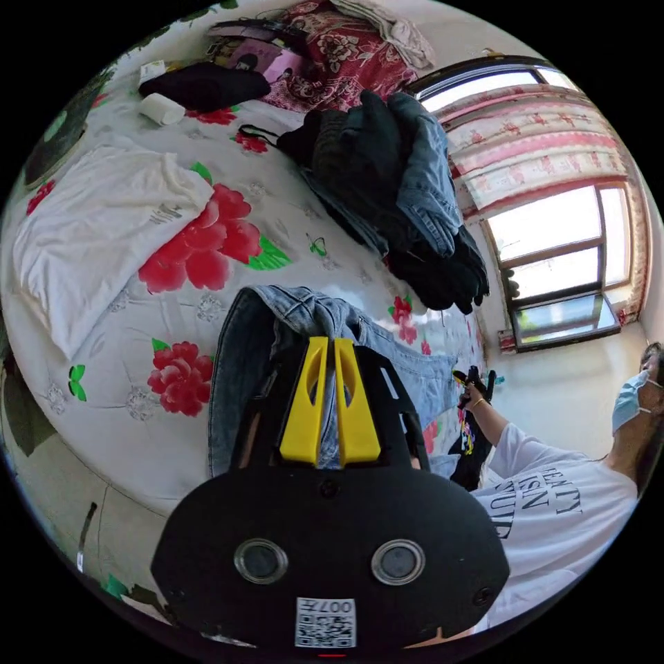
Operator: How far from the camera would you say the point at <260, 169> is?
Options: 0.634 m | 0.367 m | 0.213 m
Robot: 0.367 m
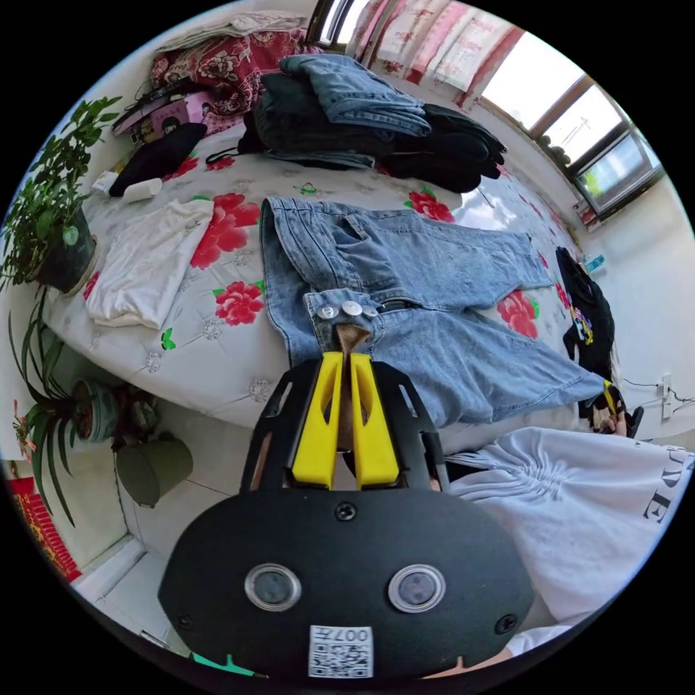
Operator: How far from the camera would you say the point at <260, 250> is?
Options: 0.754 m | 0.413 m
Robot: 0.413 m
